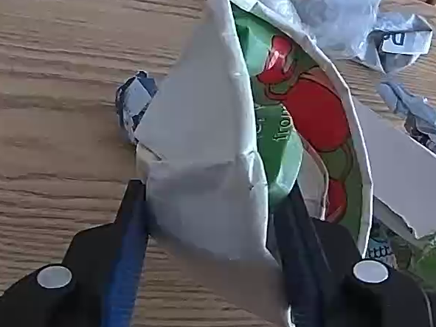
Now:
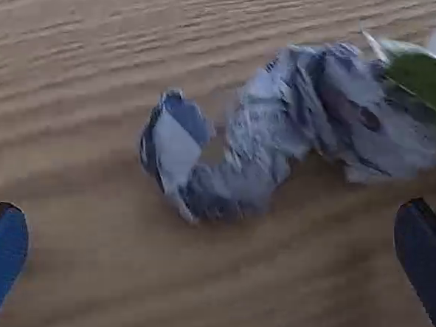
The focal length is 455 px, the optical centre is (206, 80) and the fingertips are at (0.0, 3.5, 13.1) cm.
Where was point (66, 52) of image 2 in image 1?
[79, 37]
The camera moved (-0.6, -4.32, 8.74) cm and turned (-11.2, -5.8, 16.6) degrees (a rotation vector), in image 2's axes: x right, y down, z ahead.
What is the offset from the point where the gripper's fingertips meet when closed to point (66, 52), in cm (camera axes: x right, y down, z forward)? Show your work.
Same point in image 1: (79, 37)
Lens distortion: small
With the camera's turn undone = (79, 37) rotated by (11.2, 5.8, -16.6) degrees = (104, -20)
Parallax in y = -20 - 52 = -72 px
Pixels from centre = -20 - 80 = -100 px
Depth = (focal length × move down - pixels from centre × move ahead) / parallax = (455 × (-4.32) - (-100) × 8.74) / (-72) = (-1965.6 - (-874)) / (-72) = -1091.6 / (-72) = 15.2 cm
Right of the camera ≈ -4.9 cm
Down from the camera ≈ -1.0 cm
Offset = (right, down, depth) - fingertips = (-4.9, -1.0, 15.2) - (0.0, 3.5, 13.1) = (-4.9, -4.5, 2.1) cm
Between the fingers? no
